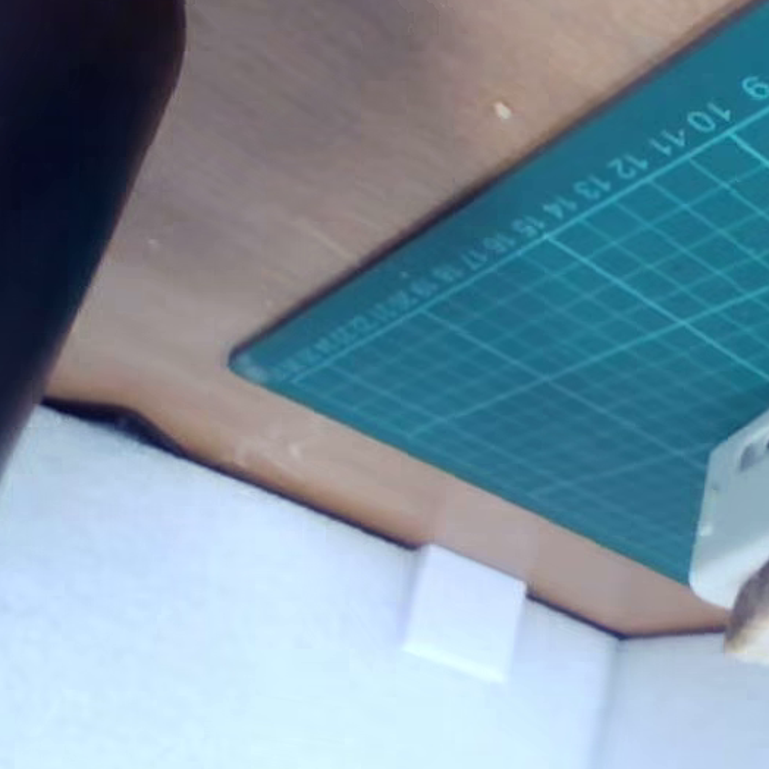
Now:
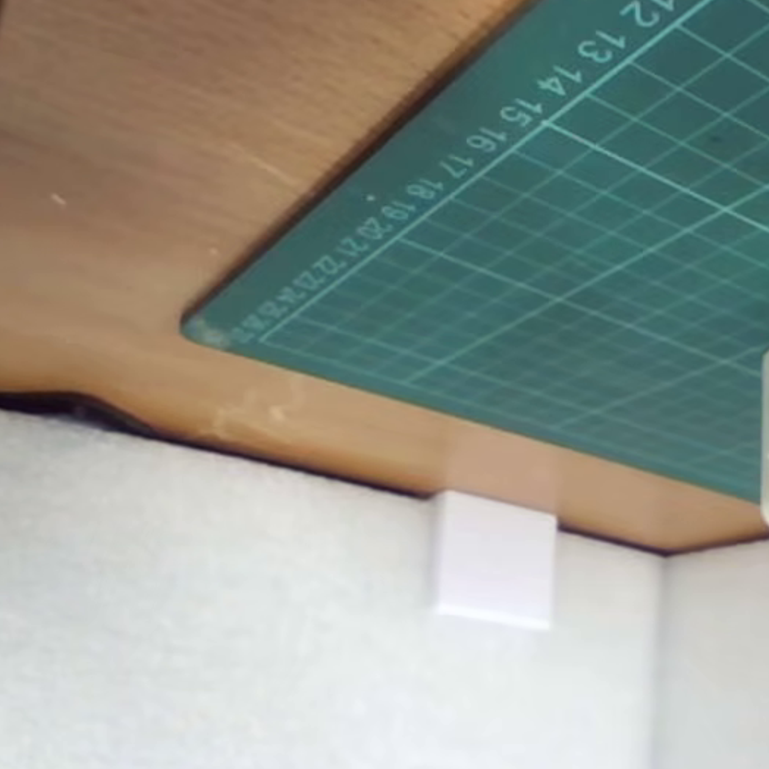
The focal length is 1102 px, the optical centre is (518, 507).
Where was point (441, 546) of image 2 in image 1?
[417, 592]
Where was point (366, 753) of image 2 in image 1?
[321, 767]
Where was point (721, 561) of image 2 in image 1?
[668, 648]
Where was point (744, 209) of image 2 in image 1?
[697, 324]
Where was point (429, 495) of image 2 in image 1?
[415, 546]
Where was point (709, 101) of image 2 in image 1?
[671, 238]
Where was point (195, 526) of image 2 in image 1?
[204, 537]
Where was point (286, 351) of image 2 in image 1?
[313, 391]
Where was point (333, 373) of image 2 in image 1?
[349, 417]
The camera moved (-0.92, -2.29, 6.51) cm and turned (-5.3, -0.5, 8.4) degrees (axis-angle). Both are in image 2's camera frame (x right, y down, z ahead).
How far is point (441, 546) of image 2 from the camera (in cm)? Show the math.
In image 1: (417, 592)
Lens distortion: small
With the camera's turn undone = (417, 592) rotated by (5.3, 0.5, -8.4) degrees = (433, 503)
Parallax in y = 503 - 546 = -43 px
Pixels from centre = 503 - 507 = -4 px
Depth = (focal length × move down - pixels from centre × move ahead) / parallax = (1102 × (-2.29) - (-4) × 6.51) / (-43) = (-2523.58 - (-26.04)) / (-43) = -2497.54 / (-43) = 58.1 cm
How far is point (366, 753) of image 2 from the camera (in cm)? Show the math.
In image 1: (321, 767)
Lens distortion: small
With the camera's turn undone = (321, 767) rotated by (5.3, 0.5, -8.4) degrees = (366, 686)
Parallax in y = 686 - 753 = -67 px
Pixels from centre = 686 - 507 = 179 px
Depth = (focal length × move down - pixels from centre × move ahead) / parallax = (1102 × (-2.29) - 179 × 6.51) / (-67) = (-2523.58 - 1165.29) / (-67) = -3688.87 / (-67) = 55.1 cm
